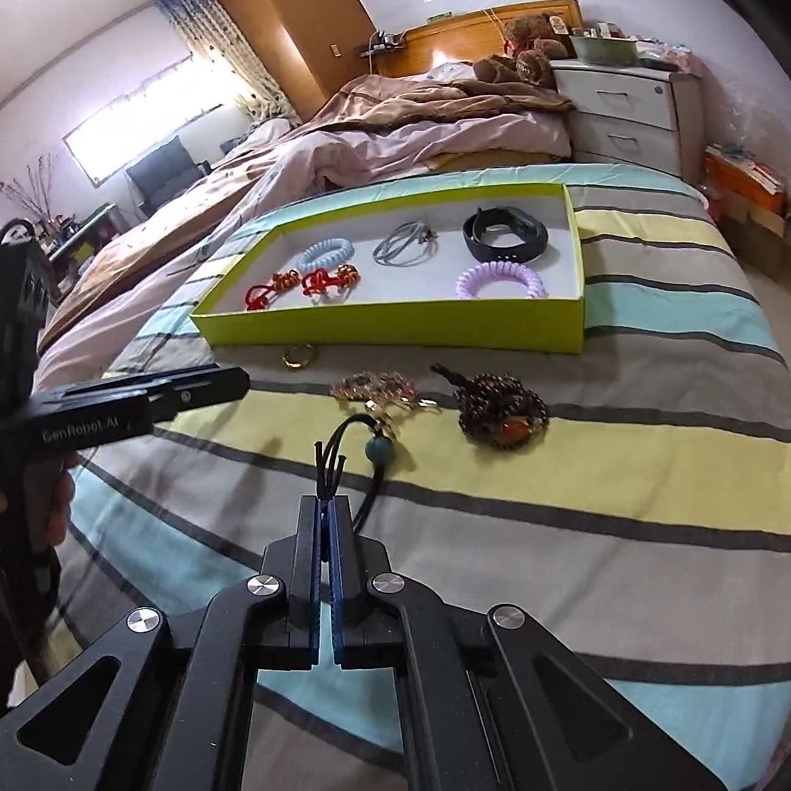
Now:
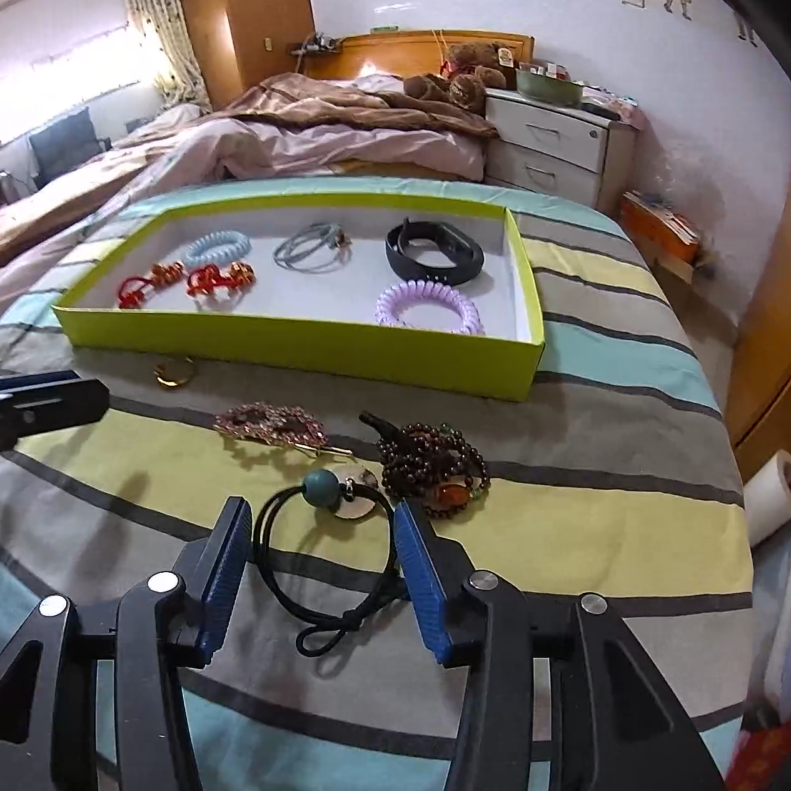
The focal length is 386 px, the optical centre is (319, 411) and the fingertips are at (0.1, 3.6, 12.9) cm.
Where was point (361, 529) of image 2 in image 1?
[441, 460]
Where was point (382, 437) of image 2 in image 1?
[458, 387]
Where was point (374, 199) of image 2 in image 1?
[453, 194]
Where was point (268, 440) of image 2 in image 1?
[372, 399]
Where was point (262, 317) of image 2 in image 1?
[363, 304]
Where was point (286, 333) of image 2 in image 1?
[384, 316]
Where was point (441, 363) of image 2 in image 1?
[503, 326]
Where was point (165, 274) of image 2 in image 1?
[283, 281]
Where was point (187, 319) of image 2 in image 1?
[306, 313]
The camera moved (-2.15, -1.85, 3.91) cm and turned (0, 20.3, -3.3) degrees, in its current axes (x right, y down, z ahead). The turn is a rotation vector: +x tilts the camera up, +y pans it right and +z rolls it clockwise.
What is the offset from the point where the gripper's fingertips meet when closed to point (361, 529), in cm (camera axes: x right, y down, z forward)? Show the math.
Same point in image 1: (441, 460)
Lens distortion: small
Without the rotation = (441, 460) rotated by (0, -20.3, 3.3) degrees = (298, 461)
Shift in y = 461 - 529 = -68 px
Pixels from centre = 461 - 411 = 50 px
Depth = (focal length * move down - pixels from centre * move ahead) / shift = (386 * (-1.85) - 50 * 3.91) / (-68) = (-714.1 - 195.5) / (-68) = -909.6 / (-68) = 13.4 cm
Right of the camera = (x - centre x) * depth / focal length = (361 - 319) * 13.4 / 386 = 1.5 cm
Down from the camera = (y - centre y) * depth / focal length = (529 - 411) * 13.4 / 386 = 4.1 cm
Offset = (right, down, depth) - fingertips = (1.5, 4.1, 13.4) - (0.1, 3.6, 12.9) = (1.4, 0.5, 0.5) cm
Between the fingers? yes
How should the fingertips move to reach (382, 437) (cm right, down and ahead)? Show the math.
Same point in image 1: (458, 387)
Lens distortion: too large to triangulate
Depth by eye: about 14.1 cm
Right of the camera = (x - centre x) * depth / focal length = (382 - 319) * 14.1 / 386 = 2.3 cm
Down from the camera = (y - centre y) * depth / focal length = (437 - 411) * 14.1 / 386 = 0.9 cm
Offset = (right, down, depth) - fingertips = (2.3, 0.9, 14.1) - (0.1, 3.6, 12.9) = (2.2, -2.7, 1.2) cm
Between the fingers? no
